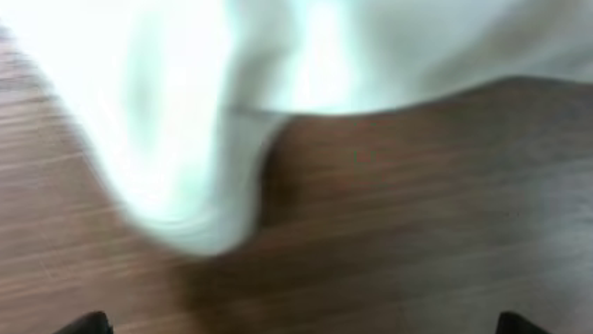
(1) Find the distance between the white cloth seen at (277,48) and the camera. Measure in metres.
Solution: 0.107 m
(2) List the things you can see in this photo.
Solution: Pale cloth-like item, brown wood-look surface, dark gripper tips.
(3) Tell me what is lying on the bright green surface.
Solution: The surface is brown, not green; a pale, cloth-like item lies on it.
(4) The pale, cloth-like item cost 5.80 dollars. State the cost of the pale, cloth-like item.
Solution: 5.80 dollars
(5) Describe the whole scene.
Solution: A pale, soft-looking item resembling cloth extends down from the top of the view over a dark brown surface with a wood-like grain. The image is quite blurry, and the dark tips of a gripper show at the bottom left and bottom right.
